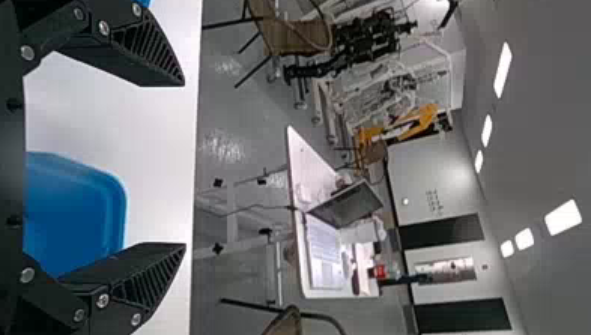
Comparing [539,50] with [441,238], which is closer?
[539,50]

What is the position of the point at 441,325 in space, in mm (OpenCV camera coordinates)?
(3664, 3972, 8178)

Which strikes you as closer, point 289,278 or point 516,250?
point 289,278

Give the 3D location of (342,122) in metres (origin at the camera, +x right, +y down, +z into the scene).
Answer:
(0.780, -0.758, 5.460)

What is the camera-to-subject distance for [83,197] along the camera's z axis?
0.295 meters

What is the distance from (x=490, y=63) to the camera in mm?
5550

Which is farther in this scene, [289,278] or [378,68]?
[378,68]

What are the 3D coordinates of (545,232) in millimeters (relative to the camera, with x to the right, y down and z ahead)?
(3867, 1003, 4997)

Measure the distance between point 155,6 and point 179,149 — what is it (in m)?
0.244

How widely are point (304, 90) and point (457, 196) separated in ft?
21.585

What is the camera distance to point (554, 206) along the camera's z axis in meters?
4.444

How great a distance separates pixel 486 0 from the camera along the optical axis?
4944mm

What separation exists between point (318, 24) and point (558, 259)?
5.015 metres

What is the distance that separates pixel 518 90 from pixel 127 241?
566.5cm

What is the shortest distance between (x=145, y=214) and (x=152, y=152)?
0.089m

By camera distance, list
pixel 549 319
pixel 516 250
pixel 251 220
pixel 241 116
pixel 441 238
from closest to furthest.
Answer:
pixel 251 220, pixel 241 116, pixel 549 319, pixel 516 250, pixel 441 238

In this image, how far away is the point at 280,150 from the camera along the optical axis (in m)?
2.965

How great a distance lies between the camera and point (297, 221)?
104.3cm

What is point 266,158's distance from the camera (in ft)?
8.763

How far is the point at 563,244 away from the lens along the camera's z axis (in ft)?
14.514

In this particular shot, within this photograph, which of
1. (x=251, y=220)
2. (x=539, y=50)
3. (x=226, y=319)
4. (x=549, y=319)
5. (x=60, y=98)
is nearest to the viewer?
(x=60, y=98)

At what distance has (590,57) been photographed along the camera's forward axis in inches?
111.74

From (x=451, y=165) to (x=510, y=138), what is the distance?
10.570ft
